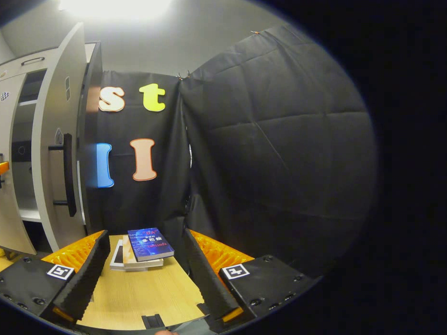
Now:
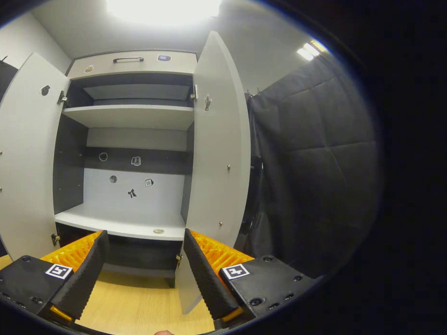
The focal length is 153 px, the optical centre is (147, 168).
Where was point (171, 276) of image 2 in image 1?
hidden
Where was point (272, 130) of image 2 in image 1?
[197, 110]
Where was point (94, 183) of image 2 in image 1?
hidden
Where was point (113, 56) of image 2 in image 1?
[23, 59]
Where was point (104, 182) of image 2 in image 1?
hidden
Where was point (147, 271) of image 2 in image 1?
hidden
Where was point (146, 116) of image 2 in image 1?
hidden
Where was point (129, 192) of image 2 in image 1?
hidden
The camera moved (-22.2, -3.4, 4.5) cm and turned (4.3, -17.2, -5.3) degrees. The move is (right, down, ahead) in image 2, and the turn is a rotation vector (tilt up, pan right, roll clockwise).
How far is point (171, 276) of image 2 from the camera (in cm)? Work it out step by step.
Match in image 1: hidden, so can't triangulate
Depth by eye ≈ 44.4 cm
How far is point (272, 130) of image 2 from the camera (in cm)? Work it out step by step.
Match in image 1: (197, 110)
Lens distortion: too large to triangulate
Depth by eye ≈ 77.5 cm
